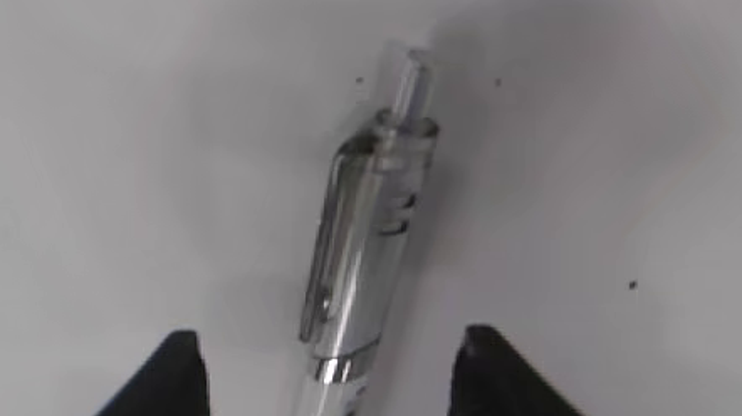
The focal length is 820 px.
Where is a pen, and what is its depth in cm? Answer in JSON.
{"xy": [380, 170], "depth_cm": 13.4}
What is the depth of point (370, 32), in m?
0.134
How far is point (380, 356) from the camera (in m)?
0.160
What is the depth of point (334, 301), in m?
0.145
